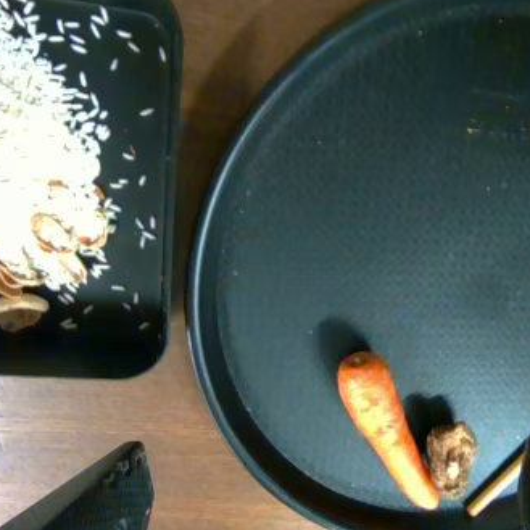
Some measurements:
By how much should the gripper move forward to bring its tips level with the black tray at (490, 184) in m? Leave out the unit.

0.229

what's the side-to-side gap from the fingers to the black tray at (490, 184)
(Unit: m) Leave out the unit. Count right as positive.

+0.088

